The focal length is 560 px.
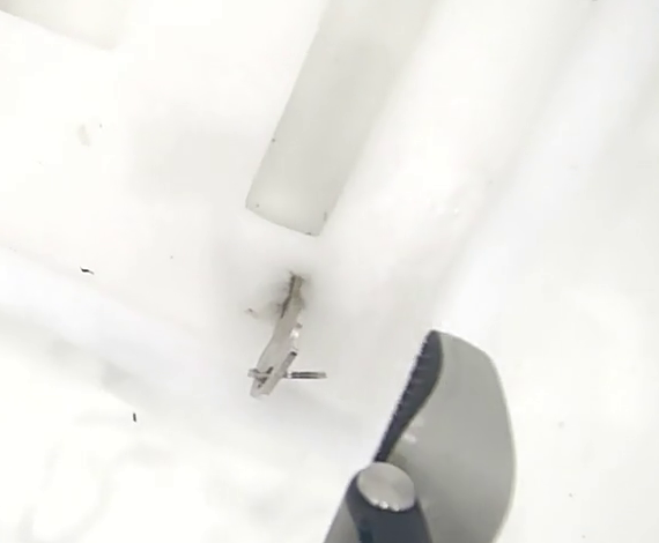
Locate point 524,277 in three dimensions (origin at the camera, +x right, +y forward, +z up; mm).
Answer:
(59, 193, -3)

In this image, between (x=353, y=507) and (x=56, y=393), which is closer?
(x=353, y=507)

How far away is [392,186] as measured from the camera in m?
0.154

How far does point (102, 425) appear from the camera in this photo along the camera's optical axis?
0.632 feet

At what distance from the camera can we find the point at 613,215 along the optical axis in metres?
0.192

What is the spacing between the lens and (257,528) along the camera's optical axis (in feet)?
0.667

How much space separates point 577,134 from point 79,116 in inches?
4.95

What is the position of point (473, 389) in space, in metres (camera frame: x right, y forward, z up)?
(0.022, 0.094, -0.019)

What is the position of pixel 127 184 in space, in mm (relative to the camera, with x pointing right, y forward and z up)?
(-55, 147, 25)

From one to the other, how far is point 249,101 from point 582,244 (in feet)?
0.369

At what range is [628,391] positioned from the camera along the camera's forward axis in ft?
0.666

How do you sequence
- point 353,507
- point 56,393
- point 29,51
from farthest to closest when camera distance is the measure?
point 56,393 > point 29,51 > point 353,507

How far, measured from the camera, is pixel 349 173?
0.503 ft

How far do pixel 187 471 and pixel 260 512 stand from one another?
0.032 metres

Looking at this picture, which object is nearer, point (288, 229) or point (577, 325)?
point (288, 229)

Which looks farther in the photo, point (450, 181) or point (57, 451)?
point (57, 451)

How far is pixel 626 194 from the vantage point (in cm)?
19.1

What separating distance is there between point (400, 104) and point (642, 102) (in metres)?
0.079

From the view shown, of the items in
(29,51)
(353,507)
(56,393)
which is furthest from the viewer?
(56,393)

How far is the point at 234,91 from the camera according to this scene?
149 millimetres

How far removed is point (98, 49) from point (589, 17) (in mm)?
119

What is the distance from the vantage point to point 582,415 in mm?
204

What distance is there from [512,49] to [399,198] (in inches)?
1.65
